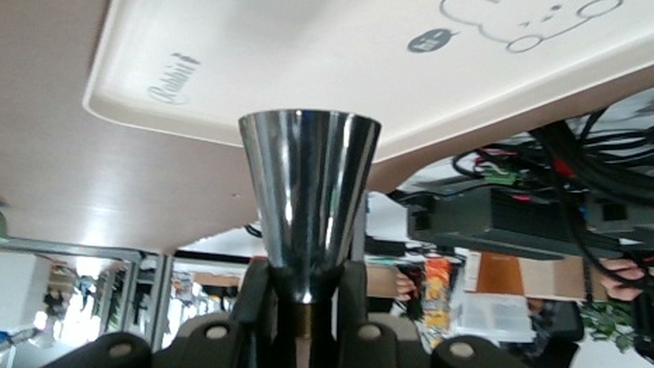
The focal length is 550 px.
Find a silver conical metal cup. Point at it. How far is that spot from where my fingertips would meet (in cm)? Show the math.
Where the fingertips would meet: pixel (305, 312), depth ≈ 16.4 cm
Silver conical metal cup: pixel (309, 156), depth ≈ 13.7 cm
Ahead = object depth − fingertip depth = 13.7 − 16.4 = -2.7 cm
Right of the fingertips ≈ 0.3 cm
Down from the fingertips ≈ -5.0 cm
Total distance = √(ahead² + right² + down²) = √((-2.7)² + 0.3² + (-5.0)²) = 5.7 cm
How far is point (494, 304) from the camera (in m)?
0.829
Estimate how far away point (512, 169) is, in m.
0.438
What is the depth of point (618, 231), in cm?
46.0
